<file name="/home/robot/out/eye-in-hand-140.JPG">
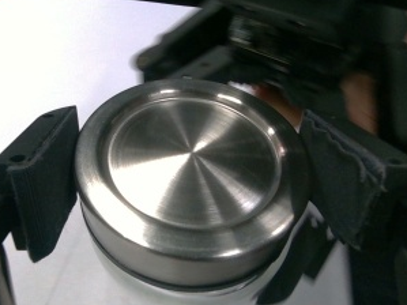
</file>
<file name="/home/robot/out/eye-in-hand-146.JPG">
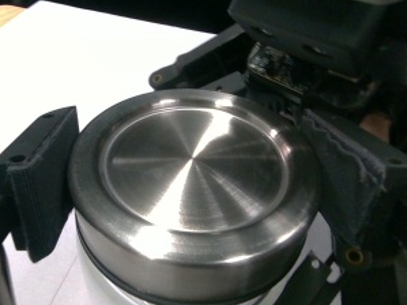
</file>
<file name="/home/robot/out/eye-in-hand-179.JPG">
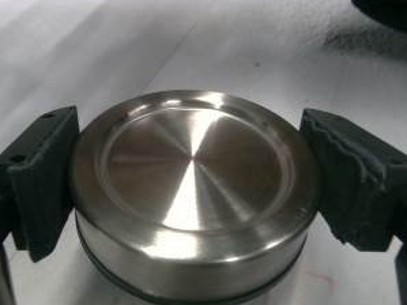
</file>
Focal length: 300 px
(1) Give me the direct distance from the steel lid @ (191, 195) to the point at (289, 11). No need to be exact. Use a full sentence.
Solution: The estimated distance from the point at (289, 11) to the steel lid @ (191, 195) is 172 mm.
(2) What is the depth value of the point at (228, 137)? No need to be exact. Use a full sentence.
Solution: From where the picture was taken, the point at (228, 137) is about 99 mm away.
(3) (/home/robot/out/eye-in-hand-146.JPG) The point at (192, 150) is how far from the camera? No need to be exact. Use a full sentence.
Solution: The estimated depth of the point at (192, 150) from the camera is 93 mm.
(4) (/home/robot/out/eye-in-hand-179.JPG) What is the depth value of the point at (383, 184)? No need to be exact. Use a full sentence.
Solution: Along the camera's viewing axis, the point at (383, 184) is 76 mm out.
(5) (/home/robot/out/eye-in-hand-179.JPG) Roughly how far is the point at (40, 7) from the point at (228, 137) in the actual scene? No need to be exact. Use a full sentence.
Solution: Taking depth into account, the point at (40, 7) and the point at (228, 137) are 169 mm apart.
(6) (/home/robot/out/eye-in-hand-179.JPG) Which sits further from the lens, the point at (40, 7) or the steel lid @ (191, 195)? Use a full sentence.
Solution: Of the pair the steel lid @ (191, 195) and the point at (40, 7), the one farther out is the point at (40, 7).
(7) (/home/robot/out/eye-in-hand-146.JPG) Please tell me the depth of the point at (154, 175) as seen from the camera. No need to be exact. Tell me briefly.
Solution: The depth of the point at (154, 175) is 85 mm.
